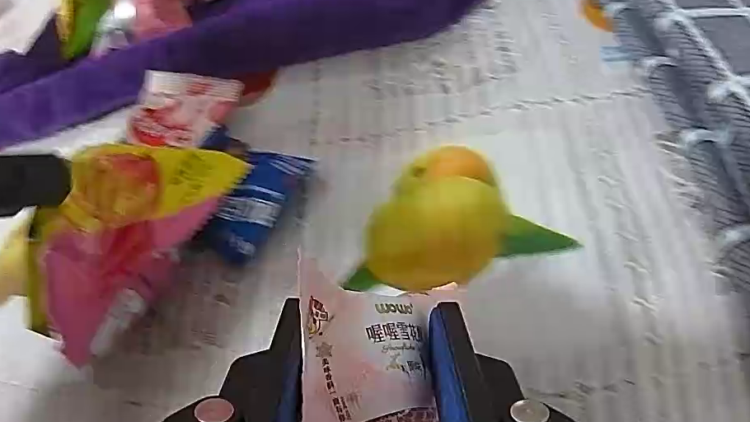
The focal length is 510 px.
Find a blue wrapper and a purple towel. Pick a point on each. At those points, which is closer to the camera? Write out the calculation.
Blue wrapper: at (255, 206), depth: about 19.8 cm
Purple towel: at (297, 21), depth: about 24.8 cm
Comparison: 19.8 < 24.8
Closer to the camera: blue wrapper
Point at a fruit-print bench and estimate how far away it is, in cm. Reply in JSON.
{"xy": [569, 137], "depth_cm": 19.3}
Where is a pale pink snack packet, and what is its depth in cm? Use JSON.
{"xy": [362, 386], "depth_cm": 9.9}
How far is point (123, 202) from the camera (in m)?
0.177
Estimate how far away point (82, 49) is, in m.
0.344
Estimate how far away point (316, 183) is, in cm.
21.2
